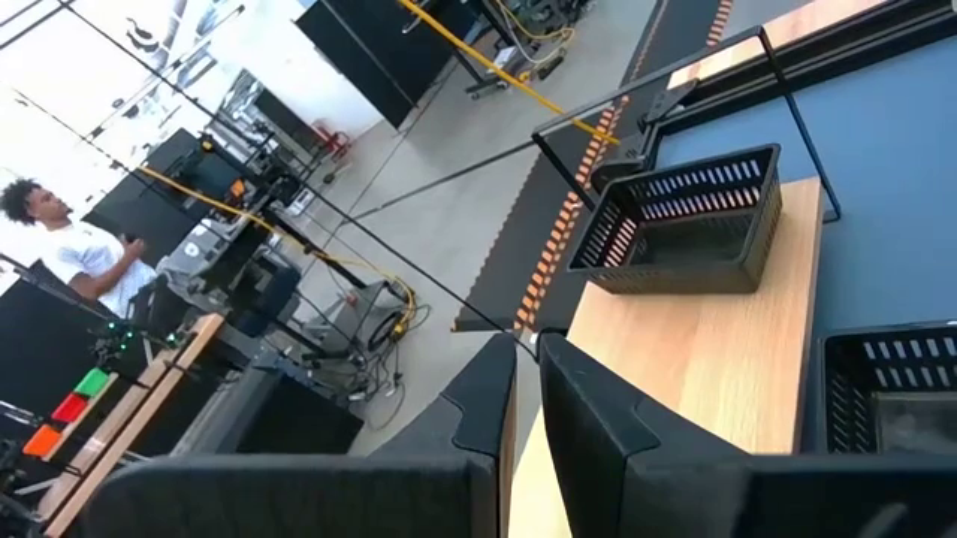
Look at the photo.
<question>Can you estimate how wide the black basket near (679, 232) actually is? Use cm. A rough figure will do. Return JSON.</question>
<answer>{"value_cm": 15}</answer>
